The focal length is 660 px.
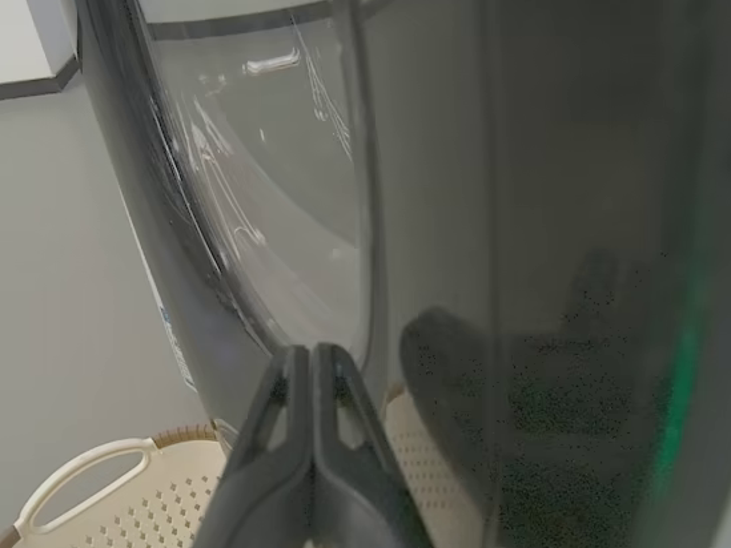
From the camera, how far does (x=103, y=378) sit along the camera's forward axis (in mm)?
684

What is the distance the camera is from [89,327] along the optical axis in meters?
0.75

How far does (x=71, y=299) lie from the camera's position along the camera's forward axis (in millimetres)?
805

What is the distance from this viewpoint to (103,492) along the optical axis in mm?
443

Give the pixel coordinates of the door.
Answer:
[583,178]
